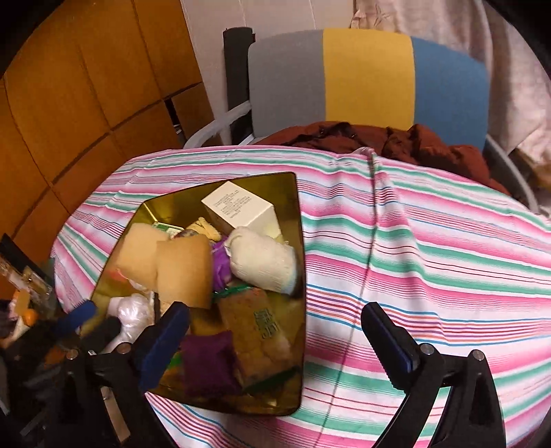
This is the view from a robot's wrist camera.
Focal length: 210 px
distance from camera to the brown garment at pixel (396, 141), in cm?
Approx. 56.9 cm.
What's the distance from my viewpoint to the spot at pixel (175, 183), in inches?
Approx. 17.2 in.
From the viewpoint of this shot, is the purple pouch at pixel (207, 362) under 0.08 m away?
No.
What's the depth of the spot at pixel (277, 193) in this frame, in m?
Approx. 0.300 m.
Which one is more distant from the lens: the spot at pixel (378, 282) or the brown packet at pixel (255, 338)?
The spot at pixel (378, 282).
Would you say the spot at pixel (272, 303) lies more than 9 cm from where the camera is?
Yes.
